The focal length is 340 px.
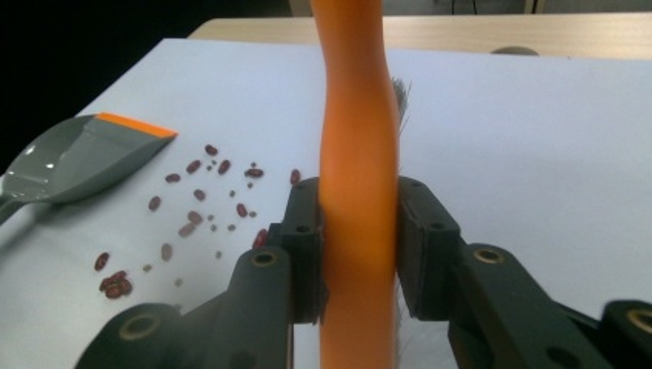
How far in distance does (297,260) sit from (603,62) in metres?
0.324

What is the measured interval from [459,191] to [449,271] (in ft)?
0.578

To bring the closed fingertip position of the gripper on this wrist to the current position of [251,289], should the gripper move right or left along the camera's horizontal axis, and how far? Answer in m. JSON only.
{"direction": "left", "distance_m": 0.022}

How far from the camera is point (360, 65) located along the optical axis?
84 millimetres

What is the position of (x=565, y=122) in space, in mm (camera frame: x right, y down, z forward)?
(178, -46, 246)

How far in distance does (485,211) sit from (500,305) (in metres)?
0.184

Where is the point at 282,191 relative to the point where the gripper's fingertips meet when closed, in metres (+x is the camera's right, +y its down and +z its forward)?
(-0.046, 0.000, 0.172)

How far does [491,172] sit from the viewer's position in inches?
9.36

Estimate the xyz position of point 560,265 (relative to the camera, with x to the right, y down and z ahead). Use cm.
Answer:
(13.4, 4.7, 18.9)

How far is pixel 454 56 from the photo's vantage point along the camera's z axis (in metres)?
0.328

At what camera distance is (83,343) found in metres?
0.250

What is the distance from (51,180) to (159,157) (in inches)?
5.78

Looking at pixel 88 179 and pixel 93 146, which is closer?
pixel 88 179

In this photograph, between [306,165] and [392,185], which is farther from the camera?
[306,165]

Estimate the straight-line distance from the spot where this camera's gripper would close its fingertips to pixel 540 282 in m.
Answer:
0.143

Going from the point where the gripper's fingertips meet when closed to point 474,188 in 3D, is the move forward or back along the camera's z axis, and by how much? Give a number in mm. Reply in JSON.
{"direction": "forward", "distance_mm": 122}

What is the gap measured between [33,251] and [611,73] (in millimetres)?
545

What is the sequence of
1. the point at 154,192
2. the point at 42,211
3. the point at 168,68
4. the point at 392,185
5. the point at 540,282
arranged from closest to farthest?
the point at 392,185 < the point at 540,282 < the point at 154,192 < the point at 42,211 < the point at 168,68

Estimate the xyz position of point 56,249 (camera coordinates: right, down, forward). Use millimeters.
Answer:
(-263, 65, 324)

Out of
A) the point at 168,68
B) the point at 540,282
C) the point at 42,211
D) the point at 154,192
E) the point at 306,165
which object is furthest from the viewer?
the point at 168,68

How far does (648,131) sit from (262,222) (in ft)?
0.915

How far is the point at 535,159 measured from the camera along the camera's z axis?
9.22 inches

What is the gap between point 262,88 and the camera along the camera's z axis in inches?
15.50

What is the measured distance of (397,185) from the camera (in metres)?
0.090

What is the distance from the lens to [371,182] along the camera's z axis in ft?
0.278

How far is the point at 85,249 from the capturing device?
1.021ft

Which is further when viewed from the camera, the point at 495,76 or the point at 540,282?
the point at 495,76
